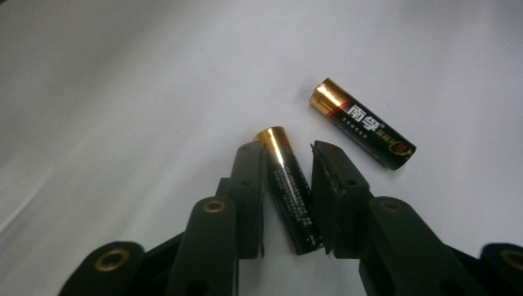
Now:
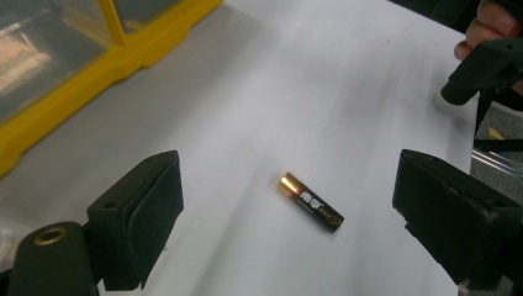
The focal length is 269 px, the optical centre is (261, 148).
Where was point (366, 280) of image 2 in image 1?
[444, 239]
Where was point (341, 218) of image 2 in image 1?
[411, 147]
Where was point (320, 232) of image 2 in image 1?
[375, 167]
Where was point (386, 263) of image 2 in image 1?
[473, 215]
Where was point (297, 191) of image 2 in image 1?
[342, 105]
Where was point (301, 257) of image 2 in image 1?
hidden
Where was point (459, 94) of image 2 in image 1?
out of view
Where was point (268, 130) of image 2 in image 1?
[296, 26]
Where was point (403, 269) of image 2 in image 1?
[500, 225]
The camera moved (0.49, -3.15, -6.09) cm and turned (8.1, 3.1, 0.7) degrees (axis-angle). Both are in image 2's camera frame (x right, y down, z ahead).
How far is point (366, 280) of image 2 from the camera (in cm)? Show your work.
Same point in image 1: (444, 239)
Lens distortion: small
With the camera's turn undone = (444, 239) rotated by (-8.1, -3.1, -0.7) degrees = (435, 277)
Shift in x = 435 − 366 = 69 px
Pixels from centre = 435 − 261 = 174 px
Depth = (focal length × move right − pixels from centre × move ahead) ÷ shift = (269 × 0.49 − 174 × (-6.09)) ÷ 69 = (131.81 − (-1059.66)) ÷ 69 = 1191.47 ÷ 69 = 17.3 cm
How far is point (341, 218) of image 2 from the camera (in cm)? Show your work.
Same point in image 1: (411, 147)
Lens distortion: small
With the camera's turn undone = (411, 147) rotated by (-8.1, -3.1, -0.7) degrees = (394, 183)
Shift in x = 394 − 341 = 53 px
Pixels from centre = 394 − 261 = 133 px
Depth = (focal length × move right − pixels from centre × move ahead) ÷ shift = (269 × 0.49 − 133 × (-6.09)) ÷ 53 = (131.81 − (-809.97)) ÷ 53 = 941.78 ÷ 53 = 17.8 cm
